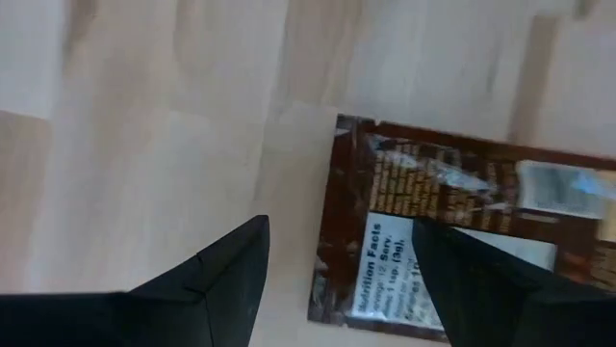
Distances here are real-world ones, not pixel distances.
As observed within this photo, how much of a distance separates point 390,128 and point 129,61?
107 mm

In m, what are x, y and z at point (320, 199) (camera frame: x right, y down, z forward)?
(0.003, 0.009, 0.121)

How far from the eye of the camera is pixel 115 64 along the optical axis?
12.4cm

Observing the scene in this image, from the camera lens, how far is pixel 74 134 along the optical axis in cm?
12.5

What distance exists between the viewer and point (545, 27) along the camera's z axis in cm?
11.6

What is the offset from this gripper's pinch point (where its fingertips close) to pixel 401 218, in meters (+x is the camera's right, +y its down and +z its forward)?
(0.022, -0.003, 0.004)

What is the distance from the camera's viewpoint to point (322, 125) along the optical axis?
121mm

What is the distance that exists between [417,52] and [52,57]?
0.479 feet

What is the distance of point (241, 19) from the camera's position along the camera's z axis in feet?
0.397

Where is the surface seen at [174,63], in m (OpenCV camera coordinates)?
(-0.055, -0.044, 0.123)

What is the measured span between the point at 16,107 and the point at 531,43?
0.675ft

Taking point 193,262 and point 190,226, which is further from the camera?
point 190,226

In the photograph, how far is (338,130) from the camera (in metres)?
0.118

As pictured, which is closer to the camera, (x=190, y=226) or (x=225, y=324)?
(x=225, y=324)

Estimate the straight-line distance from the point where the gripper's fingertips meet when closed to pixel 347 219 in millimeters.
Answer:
8

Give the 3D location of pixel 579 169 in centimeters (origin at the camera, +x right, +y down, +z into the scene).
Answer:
(9.3, -0.2, 10.7)

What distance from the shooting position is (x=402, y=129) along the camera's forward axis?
0.379ft

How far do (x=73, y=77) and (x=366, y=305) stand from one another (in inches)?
5.80

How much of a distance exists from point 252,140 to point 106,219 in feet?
0.226

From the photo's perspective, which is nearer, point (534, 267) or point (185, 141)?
point (534, 267)

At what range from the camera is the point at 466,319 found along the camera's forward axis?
7.5cm

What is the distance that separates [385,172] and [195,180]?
0.243ft

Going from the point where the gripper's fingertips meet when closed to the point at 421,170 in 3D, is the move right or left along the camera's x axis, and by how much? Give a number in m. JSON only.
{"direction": "right", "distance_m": 0.028}

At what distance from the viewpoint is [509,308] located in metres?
0.061

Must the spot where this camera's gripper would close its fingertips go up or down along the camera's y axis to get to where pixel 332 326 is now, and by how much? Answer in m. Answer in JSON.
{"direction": "down", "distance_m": 0.041}
